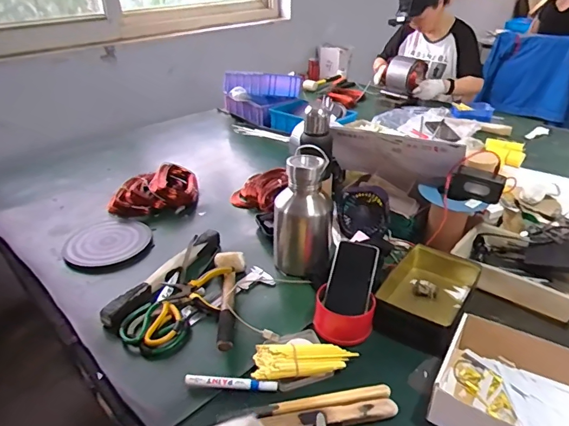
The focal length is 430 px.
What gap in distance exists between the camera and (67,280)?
938mm

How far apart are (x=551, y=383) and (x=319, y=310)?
38.4cm

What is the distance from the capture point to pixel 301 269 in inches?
37.00

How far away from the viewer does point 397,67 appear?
1.968 meters

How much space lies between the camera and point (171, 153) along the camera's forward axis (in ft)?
5.611

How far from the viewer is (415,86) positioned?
76.37 inches

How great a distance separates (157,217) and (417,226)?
0.678 metres

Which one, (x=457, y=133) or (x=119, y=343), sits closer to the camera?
(x=119, y=343)

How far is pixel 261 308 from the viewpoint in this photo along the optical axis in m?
0.851

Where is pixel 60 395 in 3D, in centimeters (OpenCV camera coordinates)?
(-95.0, 77.4, 183.5)

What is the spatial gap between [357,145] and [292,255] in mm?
312

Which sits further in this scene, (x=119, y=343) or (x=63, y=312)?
(x=63, y=312)

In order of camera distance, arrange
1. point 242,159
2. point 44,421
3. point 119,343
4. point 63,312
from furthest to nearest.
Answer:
point 44,421 → point 242,159 → point 63,312 → point 119,343

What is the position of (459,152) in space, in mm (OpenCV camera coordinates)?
(376, -131, 932)

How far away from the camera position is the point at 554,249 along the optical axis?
0.870 meters

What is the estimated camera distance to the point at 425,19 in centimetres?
194.8

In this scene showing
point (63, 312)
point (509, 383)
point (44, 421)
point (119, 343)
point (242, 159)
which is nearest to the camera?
point (509, 383)

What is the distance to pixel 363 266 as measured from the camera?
31.60 inches

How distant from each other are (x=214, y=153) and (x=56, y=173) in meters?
0.595

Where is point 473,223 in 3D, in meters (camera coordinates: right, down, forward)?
(0.436, 0.024, 1.001)

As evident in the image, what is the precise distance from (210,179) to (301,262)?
0.613m

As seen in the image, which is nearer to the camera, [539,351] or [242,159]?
[539,351]

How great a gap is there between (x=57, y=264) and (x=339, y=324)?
0.664 meters
